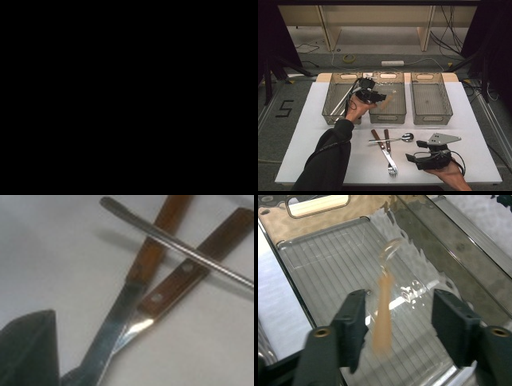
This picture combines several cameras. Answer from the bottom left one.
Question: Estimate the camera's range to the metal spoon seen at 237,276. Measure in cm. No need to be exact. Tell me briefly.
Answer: I'd estimate 22 centimetres.

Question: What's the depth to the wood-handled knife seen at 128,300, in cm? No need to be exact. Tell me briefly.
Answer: Looks like 22 centimetres.

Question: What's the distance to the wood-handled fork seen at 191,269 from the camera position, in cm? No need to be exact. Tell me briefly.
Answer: I'd say 22 centimetres.

